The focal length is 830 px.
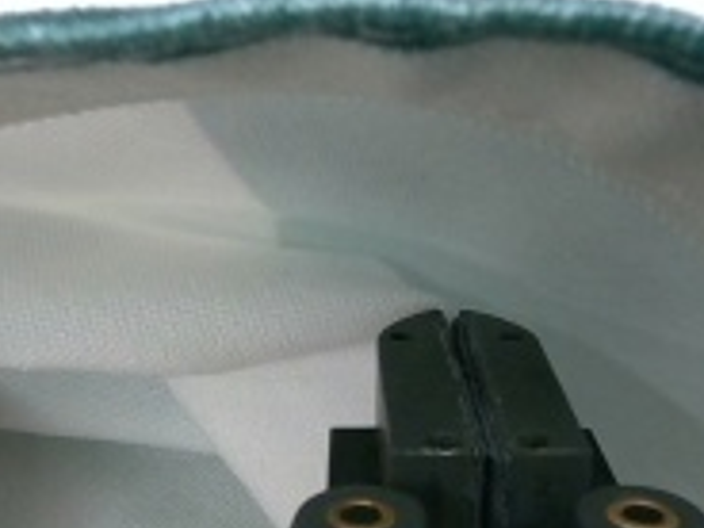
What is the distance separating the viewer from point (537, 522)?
2.97 inches

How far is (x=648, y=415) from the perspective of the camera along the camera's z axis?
15.4 centimetres

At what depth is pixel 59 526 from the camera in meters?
0.147

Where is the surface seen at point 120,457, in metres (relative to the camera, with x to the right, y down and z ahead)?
(-0.042, 0.036, 0.152)

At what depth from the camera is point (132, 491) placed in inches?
5.89

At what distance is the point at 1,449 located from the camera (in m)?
0.156

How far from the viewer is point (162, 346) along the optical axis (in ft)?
0.464

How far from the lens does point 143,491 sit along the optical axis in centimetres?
14.9

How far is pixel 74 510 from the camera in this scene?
149 mm

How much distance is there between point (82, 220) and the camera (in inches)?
5.55

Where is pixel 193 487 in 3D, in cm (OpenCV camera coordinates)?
(-2.8, 4.0, 14.5)

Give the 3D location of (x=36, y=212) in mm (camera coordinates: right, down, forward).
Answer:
(-51, -8, 138)

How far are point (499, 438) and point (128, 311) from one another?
8.0 centimetres
